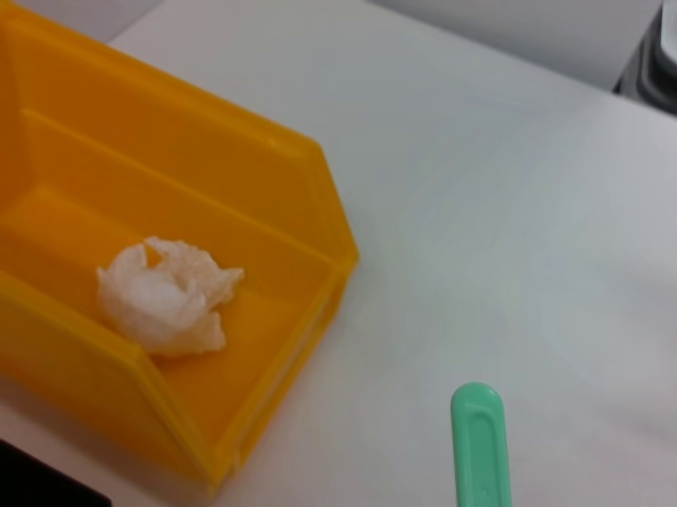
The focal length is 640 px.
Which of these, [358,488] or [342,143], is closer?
[358,488]

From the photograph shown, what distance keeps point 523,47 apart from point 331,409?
439mm

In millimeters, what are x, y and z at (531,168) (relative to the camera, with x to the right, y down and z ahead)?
(160, -70, 517)

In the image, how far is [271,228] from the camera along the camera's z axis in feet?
1.129

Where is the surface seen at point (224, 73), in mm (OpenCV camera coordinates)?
(-87, -150, 531)

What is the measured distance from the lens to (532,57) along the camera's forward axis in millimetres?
631

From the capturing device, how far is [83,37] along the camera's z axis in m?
0.325

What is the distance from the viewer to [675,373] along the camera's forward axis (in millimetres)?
411

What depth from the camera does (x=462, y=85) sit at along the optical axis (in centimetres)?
57.6

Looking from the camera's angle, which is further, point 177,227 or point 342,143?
point 342,143

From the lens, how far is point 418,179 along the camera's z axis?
0.487 metres

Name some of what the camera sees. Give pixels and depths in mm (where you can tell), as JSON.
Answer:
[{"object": "trash can", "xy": [317, 210], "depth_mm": 321}, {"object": "paper ball", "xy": [167, 296], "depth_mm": 323}, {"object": "glue", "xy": [482, 444]}]

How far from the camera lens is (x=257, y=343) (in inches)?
14.44

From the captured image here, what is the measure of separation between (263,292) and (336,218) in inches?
3.16

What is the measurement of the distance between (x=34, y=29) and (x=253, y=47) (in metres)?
0.255

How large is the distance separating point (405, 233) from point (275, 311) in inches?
4.68

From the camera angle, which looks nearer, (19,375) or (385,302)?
(19,375)

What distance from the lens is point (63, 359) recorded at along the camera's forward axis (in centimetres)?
25.3
